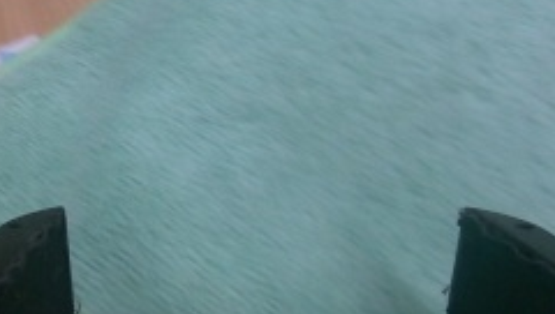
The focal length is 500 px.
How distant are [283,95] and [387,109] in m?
0.032

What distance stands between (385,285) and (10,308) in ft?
0.300

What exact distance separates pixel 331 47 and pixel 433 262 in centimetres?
7.8

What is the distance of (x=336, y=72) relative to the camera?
16.8 cm

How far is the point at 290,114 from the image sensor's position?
159 mm

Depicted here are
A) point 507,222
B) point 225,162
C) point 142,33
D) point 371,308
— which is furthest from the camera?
point 142,33

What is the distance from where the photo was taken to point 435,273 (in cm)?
13.1

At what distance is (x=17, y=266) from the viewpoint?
69 millimetres

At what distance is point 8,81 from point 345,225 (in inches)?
4.88

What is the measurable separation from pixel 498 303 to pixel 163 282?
8.0 centimetres

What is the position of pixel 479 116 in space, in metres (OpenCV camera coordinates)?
(0.059, -0.011, 0.157)

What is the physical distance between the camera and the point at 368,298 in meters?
0.127

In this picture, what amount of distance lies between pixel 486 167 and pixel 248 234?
6.9 centimetres

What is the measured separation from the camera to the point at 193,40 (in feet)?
0.579

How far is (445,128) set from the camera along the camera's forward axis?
0.155 metres

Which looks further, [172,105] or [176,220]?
[172,105]

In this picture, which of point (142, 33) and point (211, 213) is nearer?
point (211, 213)

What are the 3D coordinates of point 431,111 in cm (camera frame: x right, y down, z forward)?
(4.5, -1.3, 15.9)

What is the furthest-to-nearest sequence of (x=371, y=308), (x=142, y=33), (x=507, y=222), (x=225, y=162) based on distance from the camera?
(x=142, y=33)
(x=225, y=162)
(x=371, y=308)
(x=507, y=222)

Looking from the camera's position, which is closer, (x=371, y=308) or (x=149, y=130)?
(x=371, y=308)

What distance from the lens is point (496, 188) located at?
14.4cm

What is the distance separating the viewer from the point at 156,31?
0.589 ft

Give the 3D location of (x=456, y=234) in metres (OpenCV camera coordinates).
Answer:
(0.047, 0.021, 0.137)
